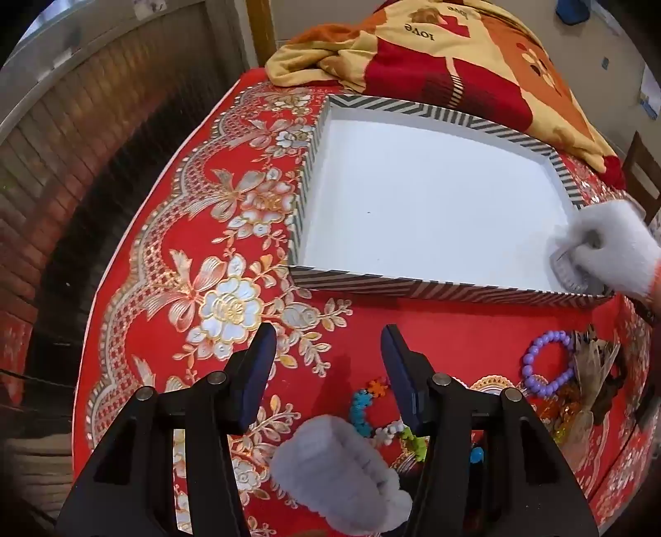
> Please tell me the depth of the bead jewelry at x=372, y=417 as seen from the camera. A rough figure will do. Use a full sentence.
The bead jewelry at x=372, y=417 appears at a camera distance of 0.14 meters.
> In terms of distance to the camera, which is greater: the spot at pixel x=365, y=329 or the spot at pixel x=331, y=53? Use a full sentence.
Between the spot at pixel x=365, y=329 and the spot at pixel x=331, y=53, the greater distance from the camera belongs to the spot at pixel x=331, y=53.
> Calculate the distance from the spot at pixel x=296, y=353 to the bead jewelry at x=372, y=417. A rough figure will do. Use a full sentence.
The direct distance between the spot at pixel x=296, y=353 and the bead jewelry at x=372, y=417 works out to 0.07 meters.
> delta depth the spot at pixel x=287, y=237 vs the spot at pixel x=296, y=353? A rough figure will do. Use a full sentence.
Along the optical axis, the spot at pixel x=287, y=237 lies beyond the spot at pixel x=296, y=353 by 0.04 meters.
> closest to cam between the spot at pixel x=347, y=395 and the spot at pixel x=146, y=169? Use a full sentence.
Between the spot at pixel x=347, y=395 and the spot at pixel x=146, y=169, the one that comes first in depth is the spot at pixel x=347, y=395.
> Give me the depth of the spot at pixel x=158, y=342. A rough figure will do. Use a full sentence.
The range from the camera to the spot at pixel x=158, y=342 is 0.17 meters.
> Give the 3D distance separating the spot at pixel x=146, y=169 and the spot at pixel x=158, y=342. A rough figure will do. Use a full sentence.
Measured point to point, the spot at pixel x=146, y=169 and the spot at pixel x=158, y=342 are 0.33 meters apart.
